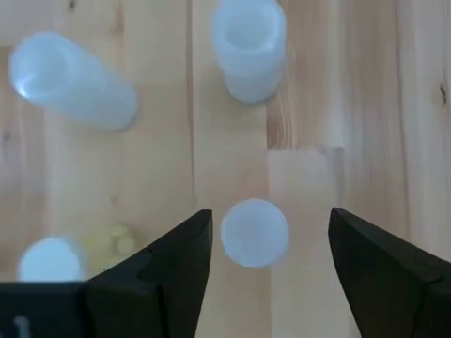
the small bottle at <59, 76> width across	2.9 cm
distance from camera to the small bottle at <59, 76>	12.9 cm
